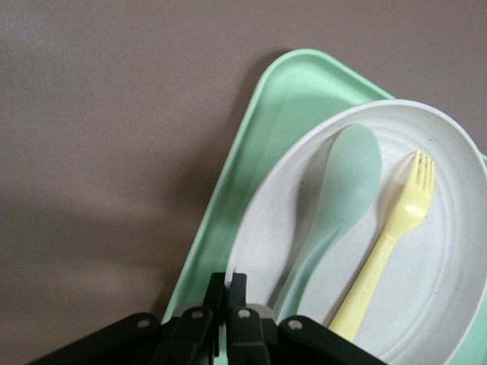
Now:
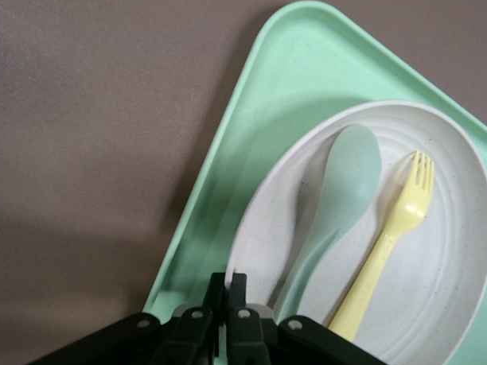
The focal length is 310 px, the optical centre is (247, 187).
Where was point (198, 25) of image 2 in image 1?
[210, 73]
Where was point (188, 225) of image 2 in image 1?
[204, 237]
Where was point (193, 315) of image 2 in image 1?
on the gripper
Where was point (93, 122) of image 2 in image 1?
[127, 156]
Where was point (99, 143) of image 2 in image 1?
[131, 173]
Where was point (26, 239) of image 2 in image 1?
[76, 251]
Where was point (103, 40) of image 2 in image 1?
[134, 90]
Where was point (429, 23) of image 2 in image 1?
[412, 55]
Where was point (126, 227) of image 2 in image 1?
[153, 239]
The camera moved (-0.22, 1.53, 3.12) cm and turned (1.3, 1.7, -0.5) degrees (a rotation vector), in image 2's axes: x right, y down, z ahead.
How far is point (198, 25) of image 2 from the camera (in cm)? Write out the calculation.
In image 1: (210, 73)
Lens distortion: small
With the camera's turn undone = (210, 73) rotated by (-1.3, -1.7, 0.5) degrees = (202, 80)
Disparity in y = 80 - 25 = 55 px
Pixels from centre = 80 - 187 = -107 px
Depth = (focal length * move down - pixels from centre * move ahead) / disparity = (310 * 1.53 - (-107) * 3.12) / 55 = (474.3 - (-333.84)) / 55 = 808.14 / 55 = 14.7 cm
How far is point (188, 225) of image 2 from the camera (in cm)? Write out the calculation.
In image 1: (204, 237)
Lens distortion: small
With the camera's turn undone = (204, 237) rotated by (-1.3, -1.7, 0.5) degrees = (194, 244)
Disparity in y = 244 - 225 = 19 px
Pixels from centre = 244 - 187 = 57 px
Depth = (focal length * move down - pixels from centre * move ahead) / disparity = (310 * 1.53 - 57 * 3.12) / 19 = (474.3 - 177.84) / 19 = 296.46 / 19 = 15.6 cm
